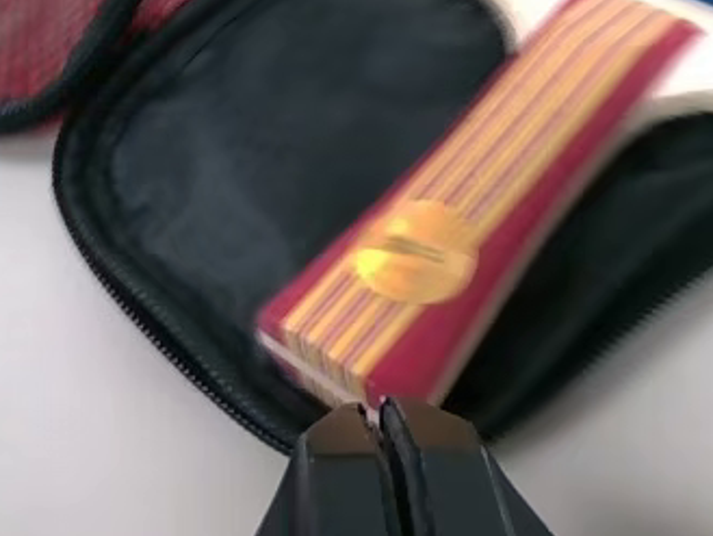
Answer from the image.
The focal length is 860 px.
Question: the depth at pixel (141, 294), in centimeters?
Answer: Roughly 16.5 cm.

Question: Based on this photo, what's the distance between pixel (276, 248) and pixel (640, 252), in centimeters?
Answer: Roughly 6.8 cm.

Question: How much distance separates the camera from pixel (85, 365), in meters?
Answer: Roughly 0.166 m.

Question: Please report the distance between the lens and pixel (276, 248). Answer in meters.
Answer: Roughly 0.169 m.

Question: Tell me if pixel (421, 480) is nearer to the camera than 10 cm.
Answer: Yes.

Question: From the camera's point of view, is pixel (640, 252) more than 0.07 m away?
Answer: Yes.

